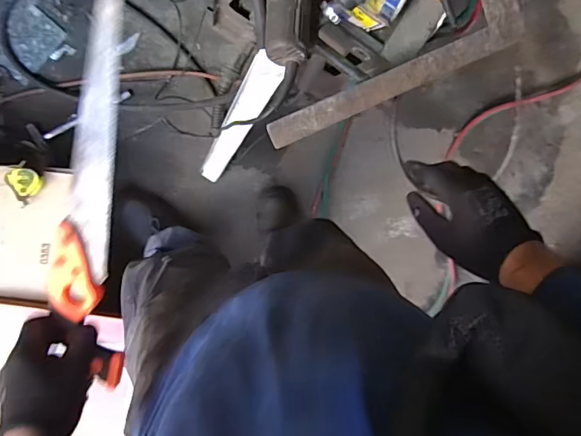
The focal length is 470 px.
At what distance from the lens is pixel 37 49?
124.1 cm

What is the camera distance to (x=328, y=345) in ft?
1.219

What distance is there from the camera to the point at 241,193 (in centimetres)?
139.2

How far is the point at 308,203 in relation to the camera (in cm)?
143.1

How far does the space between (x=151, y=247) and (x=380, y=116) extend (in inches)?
29.75

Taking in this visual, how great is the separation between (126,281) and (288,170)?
25.95 inches

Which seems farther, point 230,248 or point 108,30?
point 230,248

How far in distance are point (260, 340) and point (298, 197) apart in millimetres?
1034

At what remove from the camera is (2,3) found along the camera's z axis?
119.7 cm

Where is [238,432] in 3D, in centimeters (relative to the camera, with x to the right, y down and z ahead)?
(-3.4, 13.3, 31.6)

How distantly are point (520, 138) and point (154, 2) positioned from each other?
1.211 metres

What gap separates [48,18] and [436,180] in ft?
3.938

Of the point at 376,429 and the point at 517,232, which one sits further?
the point at 517,232

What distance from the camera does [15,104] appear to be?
4.118 ft

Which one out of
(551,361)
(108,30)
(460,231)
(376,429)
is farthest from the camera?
(460,231)

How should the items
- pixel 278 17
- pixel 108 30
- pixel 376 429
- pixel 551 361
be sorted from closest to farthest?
pixel 376 429 → pixel 551 361 → pixel 108 30 → pixel 278 17

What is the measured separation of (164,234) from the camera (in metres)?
1.196

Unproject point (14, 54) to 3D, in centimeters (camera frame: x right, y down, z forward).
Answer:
(-75.2, -44.6, 122.9)

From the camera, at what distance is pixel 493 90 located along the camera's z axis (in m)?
1.416

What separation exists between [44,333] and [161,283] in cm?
24.9

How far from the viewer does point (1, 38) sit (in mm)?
1219

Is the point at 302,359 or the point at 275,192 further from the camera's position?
the point at 275,192

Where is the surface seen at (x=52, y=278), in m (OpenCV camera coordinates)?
(-0.275, 0.066, 0.549)
